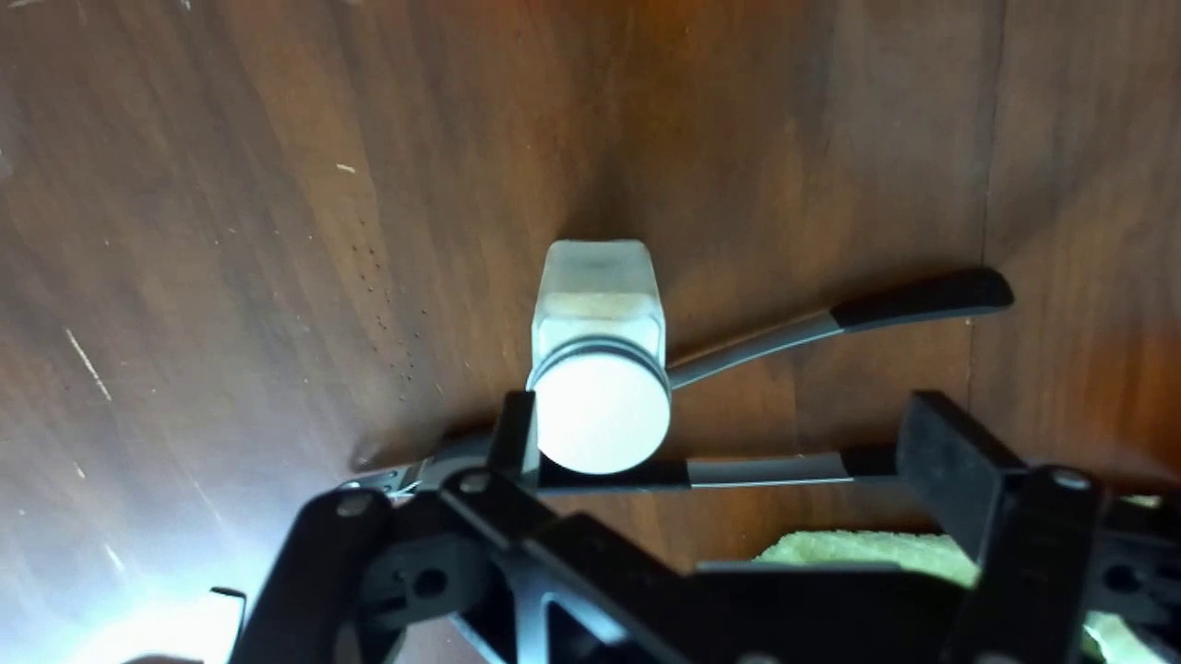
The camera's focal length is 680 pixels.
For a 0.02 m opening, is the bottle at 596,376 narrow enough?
Nope.
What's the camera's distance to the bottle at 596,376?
Somewhere near 193 mm.
